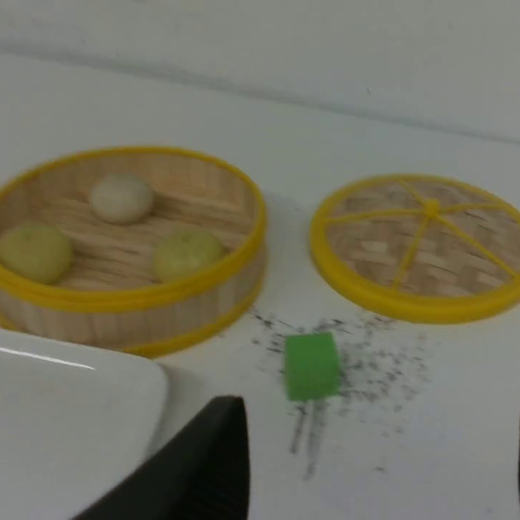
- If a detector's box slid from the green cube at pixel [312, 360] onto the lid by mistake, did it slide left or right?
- right
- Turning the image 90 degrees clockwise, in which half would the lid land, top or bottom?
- bottom
